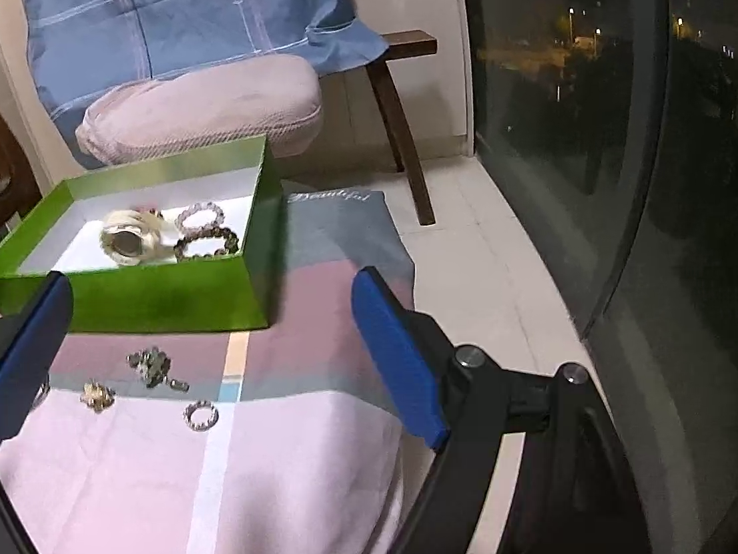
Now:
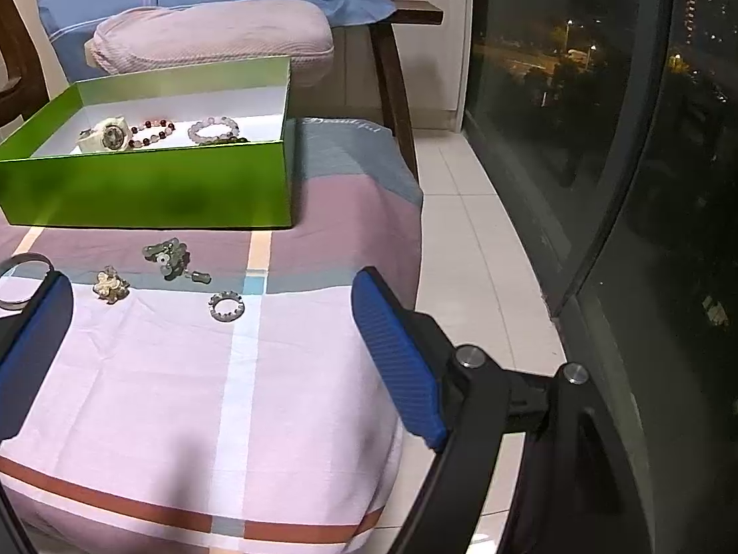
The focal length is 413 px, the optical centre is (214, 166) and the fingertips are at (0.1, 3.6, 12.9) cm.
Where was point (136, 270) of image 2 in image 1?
[120, 378]
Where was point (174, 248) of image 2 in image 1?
[153, 358]
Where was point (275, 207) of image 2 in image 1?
[252, 308]
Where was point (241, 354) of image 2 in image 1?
[213, 464]
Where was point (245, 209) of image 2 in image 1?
[224, 310]
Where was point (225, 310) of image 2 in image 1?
[199, 420]
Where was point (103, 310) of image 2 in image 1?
[91, 419]
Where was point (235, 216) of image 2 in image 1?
[215, 318]
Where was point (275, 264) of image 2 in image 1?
[250, 369]
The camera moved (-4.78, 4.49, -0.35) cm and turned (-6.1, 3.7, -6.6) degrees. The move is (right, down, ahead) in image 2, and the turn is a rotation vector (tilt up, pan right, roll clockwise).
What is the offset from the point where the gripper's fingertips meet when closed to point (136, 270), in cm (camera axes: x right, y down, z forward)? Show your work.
Same point in image 1: (120, 378)
Lens distortion: too large to triangulate
Estimated depth ≈ 29.4 cm
Right of the camera ≈ -5.8 cm
Down from the camera ≈ 7.7 cm
From the fingertips = (right, down, depth) − fingertips = (-5.8, 7.7, 29.4) − (0.1, 3.6, 12.9) = (-5.9, 4.1, 16.5) cm
Would the fingertips close on that exact spot? no
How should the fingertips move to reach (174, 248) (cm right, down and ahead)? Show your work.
Same point in image 1: (153, 358)
Lens distortion: too large to triangulate
Estimated depth ≈ 28.7 cm
Right of the camera = (x − centre x) × depth / focal length = (174 − 214) × 28.7 / 413 = -2.8 cm
Down from the camera = (y − centre y) × depth / focal length = (248 − 166) × 28.7 / 413 = 5.7 cm
From the fingertips = (right, down, depth) − fingertips = (-2.8, 5.7, 28.7) − (0.1, 3.6, 12.9) = (-2.9, 2.1, 15.8) cm
Would the fingertips close on that exact spot? no
